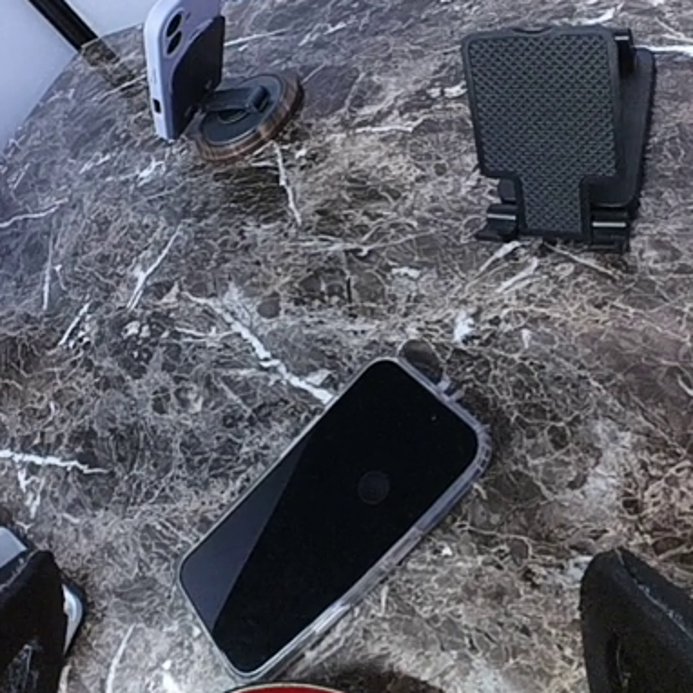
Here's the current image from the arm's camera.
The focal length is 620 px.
What two moves in the plane at right angles to the fingers would put the TCP in line with the round stand at [251, 111]? -> Left 5.3 cm / up 0.7 cm
Find the gripper displacement, left-right and up-down in the camera view, that aligns it with the lavender phone at [184, 46]. -> Left 9.2 cm / up 6.0 cm
How far ahead of the fingertips is the round stand at [251, 111], measured along the gripper's pointing direction? -> 39.0 cm
